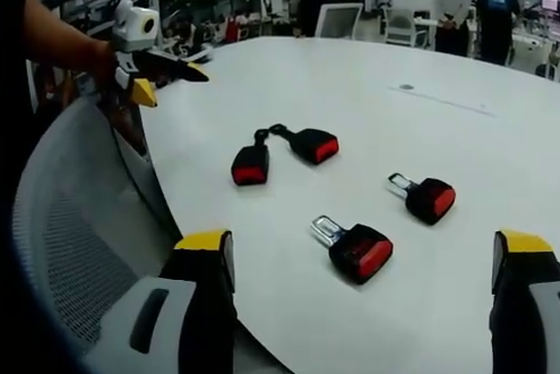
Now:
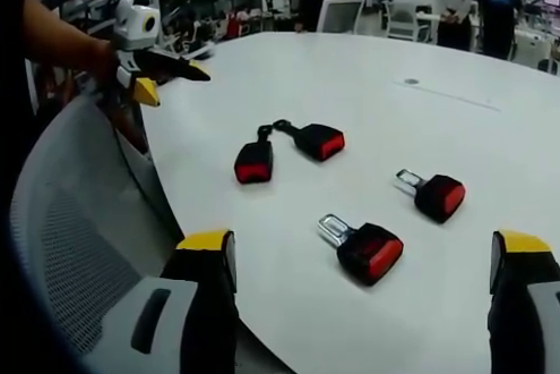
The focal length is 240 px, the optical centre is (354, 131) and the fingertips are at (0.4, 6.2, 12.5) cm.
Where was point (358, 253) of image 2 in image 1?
[349, 253]
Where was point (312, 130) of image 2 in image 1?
[308, 135]
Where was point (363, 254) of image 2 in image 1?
[353, 254]
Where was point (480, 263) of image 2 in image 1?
[470, 264]
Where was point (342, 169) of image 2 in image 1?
[336, 172]
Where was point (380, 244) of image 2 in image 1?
[370, 244]
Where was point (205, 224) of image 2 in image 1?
[203, 225]
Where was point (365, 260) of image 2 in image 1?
[356, 259]
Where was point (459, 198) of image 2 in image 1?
[450, 201]
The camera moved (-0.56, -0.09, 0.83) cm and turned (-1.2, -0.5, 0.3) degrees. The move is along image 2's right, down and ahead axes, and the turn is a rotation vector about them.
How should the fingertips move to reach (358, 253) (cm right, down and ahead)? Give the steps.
Match in image 1: (349, 253)
Lens distortion: too large to triangulate
Estimated depth ≈ 19.0 cm
Right of the camera ≈ 0.4 cm
Down from the camera ≈ 10.7 cm
Offset = (right, down, depth) − fingertips = (0.4, 10.7, 19.0) − (0.4, 6.2, 12.5) = (0.0, 4.5, 6.5) cm
Would closing now pinch that exact spot? no
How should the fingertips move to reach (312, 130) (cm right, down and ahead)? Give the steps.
Match in image 1: (308, 135)
Lens distortion: small
Without the rotation = (308, 135) rotated by (1.2, 0.5, -0.3) degrees = (310, 130)
Shift in x = 310 − 312 = -2 px, too small to triangulate
Estimated depth ≈ 37.1 cm
Right of the camera = (x − centre x) × depth ÷ focal length = (312 − 354) × 37.1 ÷ 240 = -6.5 cm
Down from the camera = (y − centre y) × depth ÷ focal length = (130 − 131) × 37.1 ÷ 240 = -0.2 cm
Offset = (right, down, depth) − fingertips = (-6.5, -0.2, 37.1) − (0.4, 6.2, 12.5) = (-6.9, -6.4, 24.6) cm
Would closing now pinch that exact spot? no
